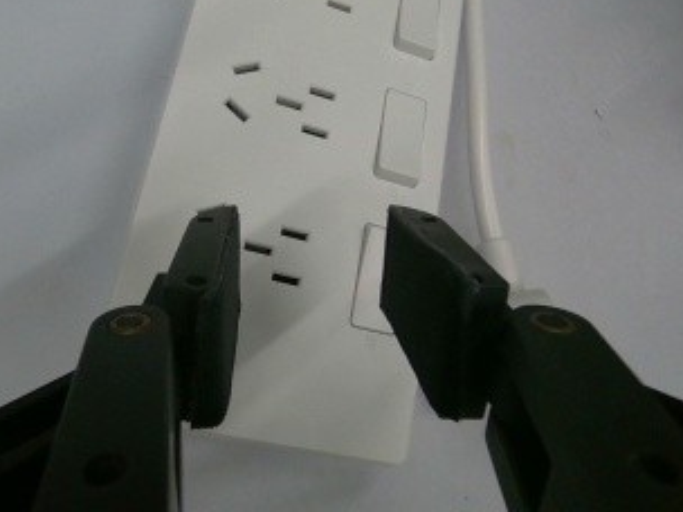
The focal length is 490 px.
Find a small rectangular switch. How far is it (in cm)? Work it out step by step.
Location: (405, 108)
Edge pixels: (381, 135), (421, 141)
Size in pixels = sqrt((421 - 381)^2 + (141 - 135)^2) = 40 px
True size: about 1.3 cm
Depth = focal length * true size / size in pixels = 490 * 1.3 / 40 = 15.9 cm
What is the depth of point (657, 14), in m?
0.215
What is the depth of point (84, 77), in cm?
15.6
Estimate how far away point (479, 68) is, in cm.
16.4
